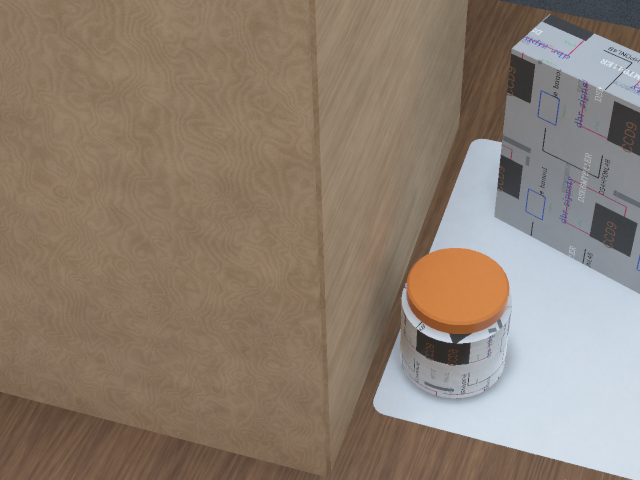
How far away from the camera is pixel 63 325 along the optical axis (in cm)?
99.7

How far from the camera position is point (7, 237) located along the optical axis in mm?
938

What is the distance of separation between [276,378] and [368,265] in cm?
11.6

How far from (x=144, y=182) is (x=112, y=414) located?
0.953 ft

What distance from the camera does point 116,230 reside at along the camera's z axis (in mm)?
893

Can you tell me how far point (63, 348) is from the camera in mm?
1021

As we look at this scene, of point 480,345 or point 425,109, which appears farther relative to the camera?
point 425,109

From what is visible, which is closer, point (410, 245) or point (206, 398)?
point (206, 398)

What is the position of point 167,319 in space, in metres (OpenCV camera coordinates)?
(-0.110, 0.057, 0.949)

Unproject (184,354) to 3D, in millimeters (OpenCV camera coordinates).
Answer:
(-100, 85, 974)

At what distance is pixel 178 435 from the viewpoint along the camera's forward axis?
1060 millimetres

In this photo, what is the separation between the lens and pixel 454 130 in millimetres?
1286

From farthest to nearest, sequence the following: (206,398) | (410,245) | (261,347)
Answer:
(410,245)
(206,398)
(261,347)

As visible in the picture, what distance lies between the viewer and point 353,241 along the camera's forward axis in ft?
3.060

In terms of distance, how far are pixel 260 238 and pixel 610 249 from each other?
413 mm

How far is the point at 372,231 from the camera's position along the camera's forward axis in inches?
39.07

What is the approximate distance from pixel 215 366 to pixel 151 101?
25.5 cm
